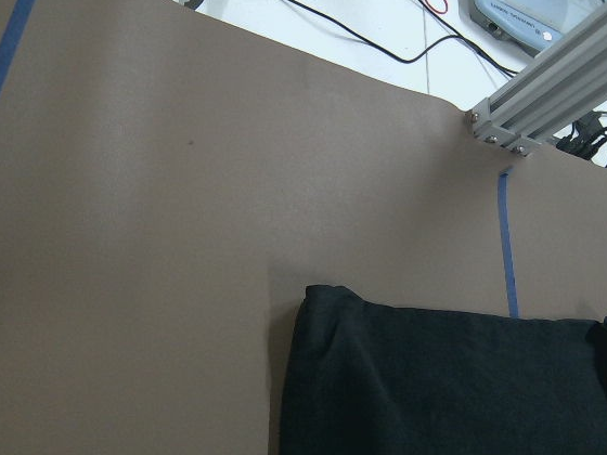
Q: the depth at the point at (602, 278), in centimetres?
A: Estimated at 47.0 centimetres.
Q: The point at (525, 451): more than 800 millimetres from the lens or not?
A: no
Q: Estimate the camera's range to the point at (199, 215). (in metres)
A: Somewhere near 0.329 metres.
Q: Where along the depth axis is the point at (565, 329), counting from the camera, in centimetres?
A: 41.9 centimetres or so.
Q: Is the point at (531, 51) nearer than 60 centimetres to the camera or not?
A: no
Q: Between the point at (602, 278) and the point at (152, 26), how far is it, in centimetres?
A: Looks like 44.7 centimetres.
